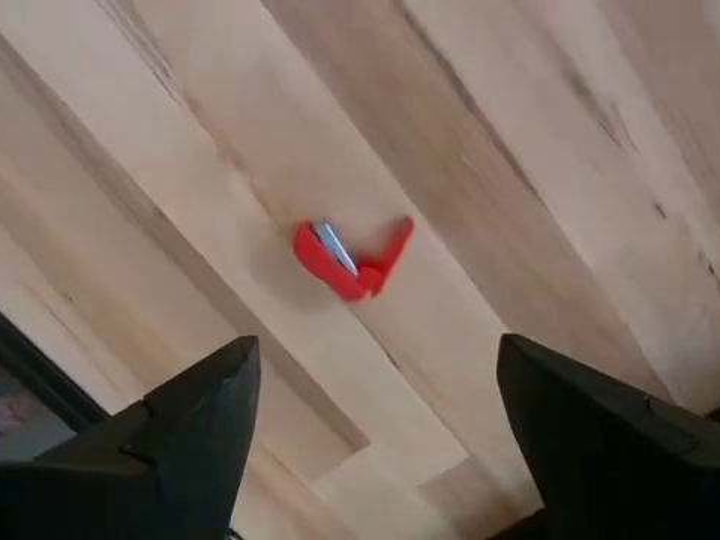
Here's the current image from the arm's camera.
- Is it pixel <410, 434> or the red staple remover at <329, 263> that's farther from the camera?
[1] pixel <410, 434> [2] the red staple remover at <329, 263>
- [1]
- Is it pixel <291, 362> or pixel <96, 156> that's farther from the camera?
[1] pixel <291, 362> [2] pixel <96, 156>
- [1]
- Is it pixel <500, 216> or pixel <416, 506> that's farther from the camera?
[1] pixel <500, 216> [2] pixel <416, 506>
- [2]
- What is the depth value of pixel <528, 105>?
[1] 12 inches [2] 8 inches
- [2]
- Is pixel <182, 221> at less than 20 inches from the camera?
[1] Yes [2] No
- [1]
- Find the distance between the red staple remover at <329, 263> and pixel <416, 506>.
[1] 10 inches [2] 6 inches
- [2]
